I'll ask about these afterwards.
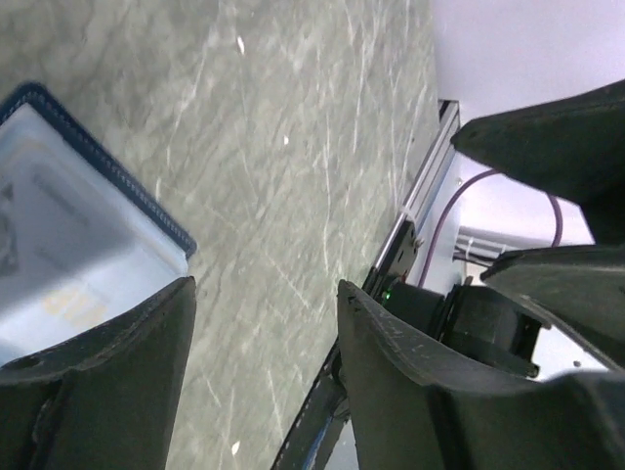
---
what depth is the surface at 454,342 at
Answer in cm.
39.2 cm
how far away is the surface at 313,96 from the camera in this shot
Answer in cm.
28.2 cm
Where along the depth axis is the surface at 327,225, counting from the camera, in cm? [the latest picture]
34.2 cm
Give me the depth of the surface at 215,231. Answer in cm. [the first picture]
22.9 cm
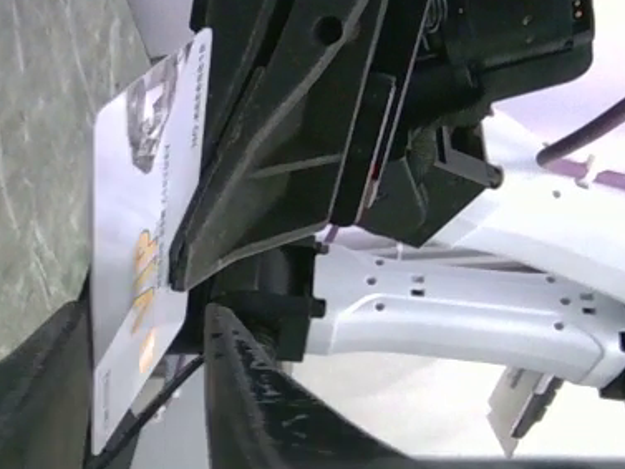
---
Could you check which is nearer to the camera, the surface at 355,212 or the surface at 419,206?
the surface at 355,212
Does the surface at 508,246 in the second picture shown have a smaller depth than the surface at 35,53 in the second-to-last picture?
no
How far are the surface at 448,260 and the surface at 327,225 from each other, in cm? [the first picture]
46.8 cm
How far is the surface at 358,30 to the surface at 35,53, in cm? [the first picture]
23.7 cm
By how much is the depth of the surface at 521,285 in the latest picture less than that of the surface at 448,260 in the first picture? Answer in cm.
27.2 cm
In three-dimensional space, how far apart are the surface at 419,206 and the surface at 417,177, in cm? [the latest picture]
1.5 cm
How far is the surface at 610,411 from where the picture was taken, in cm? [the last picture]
77.8 cm
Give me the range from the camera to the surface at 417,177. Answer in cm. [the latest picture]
33.6 cm
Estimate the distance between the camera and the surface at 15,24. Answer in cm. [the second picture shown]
41.8 cm
